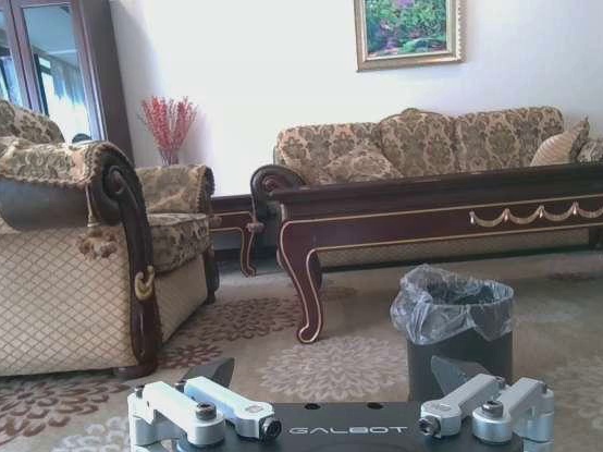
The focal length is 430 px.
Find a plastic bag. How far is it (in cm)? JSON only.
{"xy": [442, 294], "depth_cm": 99.4}
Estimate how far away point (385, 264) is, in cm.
259.8
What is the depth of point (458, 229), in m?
1.376
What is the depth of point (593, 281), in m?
1.873
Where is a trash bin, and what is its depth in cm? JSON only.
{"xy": [456, 316], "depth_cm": 80.2}
